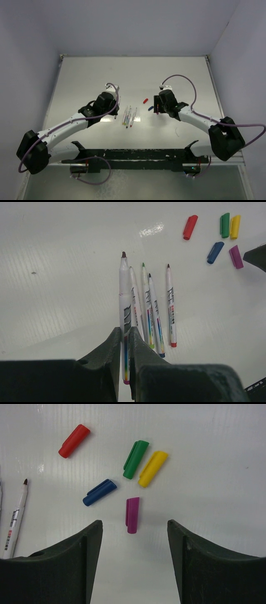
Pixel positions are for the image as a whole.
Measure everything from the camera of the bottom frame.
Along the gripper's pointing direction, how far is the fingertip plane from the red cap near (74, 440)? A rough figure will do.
8cm in the pointing direction.
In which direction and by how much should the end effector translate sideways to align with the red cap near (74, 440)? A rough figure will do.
Roughly 6cm to the left for the red cap near (74, 440).
